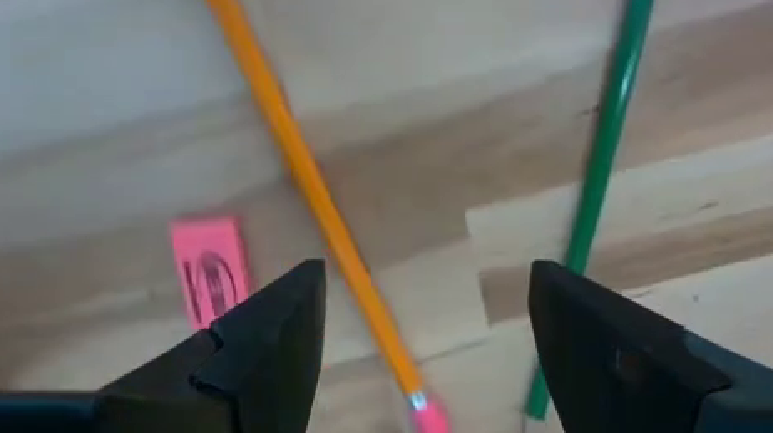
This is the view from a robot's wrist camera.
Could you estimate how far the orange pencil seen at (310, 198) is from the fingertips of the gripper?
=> 8.2 centimetres
